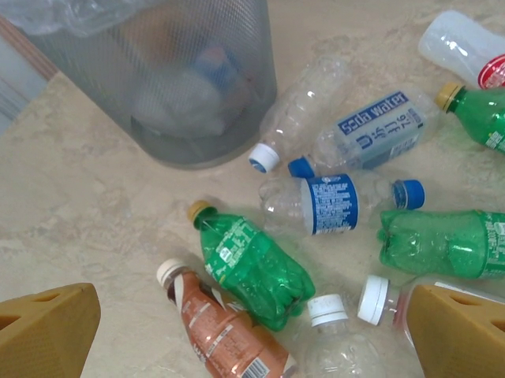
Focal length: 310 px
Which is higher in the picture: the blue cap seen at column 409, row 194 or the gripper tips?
the blue cap seen at column 409, row 194
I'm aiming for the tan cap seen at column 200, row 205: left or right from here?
left
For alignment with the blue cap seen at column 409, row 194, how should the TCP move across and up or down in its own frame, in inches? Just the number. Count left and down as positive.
(-5.9, 2.7)
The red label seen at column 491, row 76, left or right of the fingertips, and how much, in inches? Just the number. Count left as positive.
-10.2
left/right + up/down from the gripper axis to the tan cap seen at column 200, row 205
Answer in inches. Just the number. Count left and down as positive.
(2.3, 4.0)
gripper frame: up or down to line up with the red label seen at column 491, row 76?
up
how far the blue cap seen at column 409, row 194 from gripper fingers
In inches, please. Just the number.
10.0
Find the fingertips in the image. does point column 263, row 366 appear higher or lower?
lower
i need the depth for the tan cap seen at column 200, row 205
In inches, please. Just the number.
13.7
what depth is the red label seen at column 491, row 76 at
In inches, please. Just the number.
13.2
